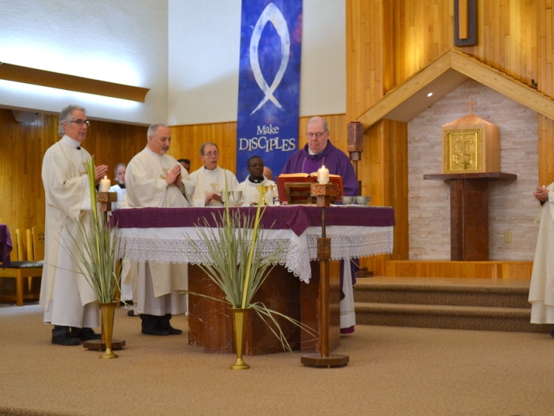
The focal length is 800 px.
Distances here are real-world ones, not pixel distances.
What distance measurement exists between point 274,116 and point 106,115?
2533 mm

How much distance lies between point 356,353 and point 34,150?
7.68 meters

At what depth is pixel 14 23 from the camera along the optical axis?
35.2ft

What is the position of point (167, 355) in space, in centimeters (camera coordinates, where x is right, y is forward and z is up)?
(-78, 571, -105)

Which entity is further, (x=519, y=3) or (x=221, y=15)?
(x=221, y=15)

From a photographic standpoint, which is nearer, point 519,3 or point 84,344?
point 84,344

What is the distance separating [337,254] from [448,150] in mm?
4686

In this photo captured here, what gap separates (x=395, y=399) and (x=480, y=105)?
6693 millimetres

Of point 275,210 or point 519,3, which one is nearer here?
point 275,210

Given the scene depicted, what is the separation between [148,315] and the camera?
23.1 ft

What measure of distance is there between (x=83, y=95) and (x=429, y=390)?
8.64 metres

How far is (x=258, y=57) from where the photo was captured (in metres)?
12.3

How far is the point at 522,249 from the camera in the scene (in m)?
9.74

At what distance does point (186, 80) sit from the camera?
13192 mm

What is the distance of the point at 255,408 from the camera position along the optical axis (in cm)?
391

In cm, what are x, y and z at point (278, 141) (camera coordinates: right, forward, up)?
(3, 1209, 101)

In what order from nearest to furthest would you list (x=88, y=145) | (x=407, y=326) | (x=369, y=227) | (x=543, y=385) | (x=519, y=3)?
1. (x=543, y=385)
2. (x=369, y=227)
3. (x=407, y=326)
4. (x=519, y=3)
5. (x=88, y=145)

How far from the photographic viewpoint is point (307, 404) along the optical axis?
398 centimetres

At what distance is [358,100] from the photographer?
1016 cm

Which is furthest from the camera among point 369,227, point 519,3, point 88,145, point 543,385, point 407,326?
point 88,145

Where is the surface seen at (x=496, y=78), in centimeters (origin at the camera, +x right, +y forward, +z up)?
(252, 916, 148)

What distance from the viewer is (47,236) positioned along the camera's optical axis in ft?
21.3

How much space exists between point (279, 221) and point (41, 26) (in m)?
7.23
